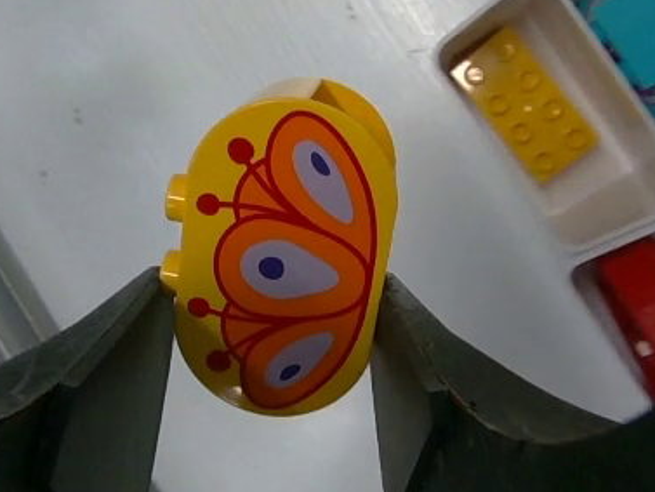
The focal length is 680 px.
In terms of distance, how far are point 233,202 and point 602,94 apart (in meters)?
0.20

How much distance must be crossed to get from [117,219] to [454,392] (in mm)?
321

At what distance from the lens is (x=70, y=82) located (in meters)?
0.36

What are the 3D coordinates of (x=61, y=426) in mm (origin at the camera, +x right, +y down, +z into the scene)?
(-31, 21, 78)

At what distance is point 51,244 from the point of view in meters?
0.39

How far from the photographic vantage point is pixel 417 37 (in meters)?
0.32

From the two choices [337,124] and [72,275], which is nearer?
[337,124]

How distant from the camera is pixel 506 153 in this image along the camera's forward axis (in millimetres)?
305

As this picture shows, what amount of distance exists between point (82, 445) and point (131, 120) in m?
0.30

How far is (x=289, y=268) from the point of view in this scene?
12.5 centimetres

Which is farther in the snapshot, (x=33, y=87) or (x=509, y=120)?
(x=33, y=87)

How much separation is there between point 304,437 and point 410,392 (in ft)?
0.98

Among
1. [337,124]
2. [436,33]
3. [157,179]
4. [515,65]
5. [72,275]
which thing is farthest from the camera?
[72,275]

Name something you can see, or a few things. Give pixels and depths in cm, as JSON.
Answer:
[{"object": "yellow brick", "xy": [525, 98], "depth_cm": 29.4}, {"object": "white six-compartment container", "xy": [621, 207], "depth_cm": 26.8}]

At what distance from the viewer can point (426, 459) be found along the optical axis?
8.1 cm

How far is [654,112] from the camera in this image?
0.934ft

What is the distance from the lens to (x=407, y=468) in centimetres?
9.6

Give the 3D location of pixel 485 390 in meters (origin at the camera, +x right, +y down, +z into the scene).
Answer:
(0.019, 0.017, 0.084)
